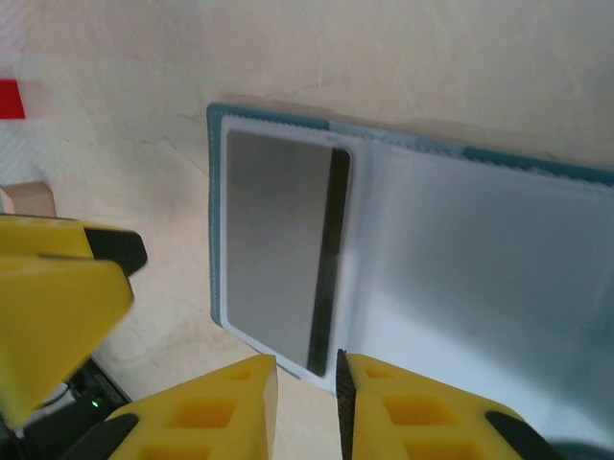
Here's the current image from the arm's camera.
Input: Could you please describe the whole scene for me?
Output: A flat grey card with a dark stripe along one side lies in a clear sleeve with teal edging, on a pale beige surface. Yellow gripper fingers with black parts reach in from the bottom and left of the view. A small red patch and a brown object are partly visible at the left edge.
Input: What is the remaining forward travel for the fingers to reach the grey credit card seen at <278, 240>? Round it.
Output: 2 in
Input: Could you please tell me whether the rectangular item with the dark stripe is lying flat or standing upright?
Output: It is lying flat.
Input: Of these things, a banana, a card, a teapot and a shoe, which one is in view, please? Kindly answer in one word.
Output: Card
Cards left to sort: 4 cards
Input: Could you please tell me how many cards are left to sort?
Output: 4 cards
